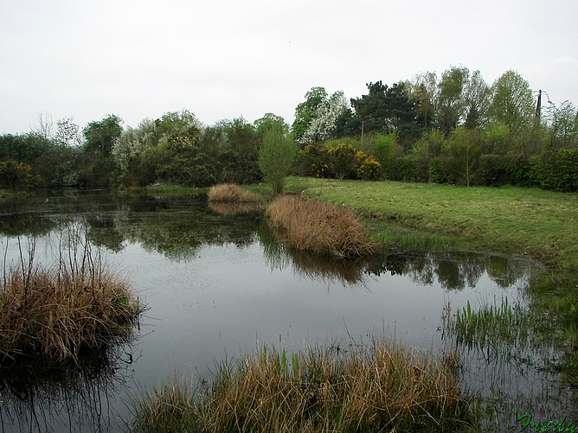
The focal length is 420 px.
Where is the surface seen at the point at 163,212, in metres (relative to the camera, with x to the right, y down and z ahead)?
(-6.72, -0.23, 22.39)

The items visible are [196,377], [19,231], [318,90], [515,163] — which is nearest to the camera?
[196,377]

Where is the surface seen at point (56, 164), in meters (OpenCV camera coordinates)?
(-23.62, -5.28, 42.66)

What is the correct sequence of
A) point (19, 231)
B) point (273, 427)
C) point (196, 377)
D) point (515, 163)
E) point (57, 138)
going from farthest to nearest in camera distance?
point (57, 138) → point (515, 163) → point (19, 231) → point (196, 377) → point (273, 427)

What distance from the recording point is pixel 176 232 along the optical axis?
15.8 meters

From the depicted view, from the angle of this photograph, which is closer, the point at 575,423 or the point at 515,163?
the point at 575,423

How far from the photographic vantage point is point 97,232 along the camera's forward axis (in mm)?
15767

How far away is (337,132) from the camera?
162 ft

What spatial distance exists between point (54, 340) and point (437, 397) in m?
5.08

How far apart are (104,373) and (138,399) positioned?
1369mm

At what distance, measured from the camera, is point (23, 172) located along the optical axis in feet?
101

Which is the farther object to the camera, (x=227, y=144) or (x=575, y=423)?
(x=227, y=144)

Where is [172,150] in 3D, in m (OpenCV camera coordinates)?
(-11.59, -6.56, 41.81)

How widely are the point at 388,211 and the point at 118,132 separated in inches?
1904

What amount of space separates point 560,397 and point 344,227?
303 inches

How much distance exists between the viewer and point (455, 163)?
25.5 meters

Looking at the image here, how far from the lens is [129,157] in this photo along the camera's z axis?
43.4 meters

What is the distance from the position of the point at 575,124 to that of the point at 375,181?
12.5 m

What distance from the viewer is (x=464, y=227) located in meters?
13.5

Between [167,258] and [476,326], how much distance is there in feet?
27.2

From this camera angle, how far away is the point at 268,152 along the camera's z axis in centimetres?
2611

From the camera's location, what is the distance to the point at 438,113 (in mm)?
47747

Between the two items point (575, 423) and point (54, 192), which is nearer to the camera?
point (575, 423)
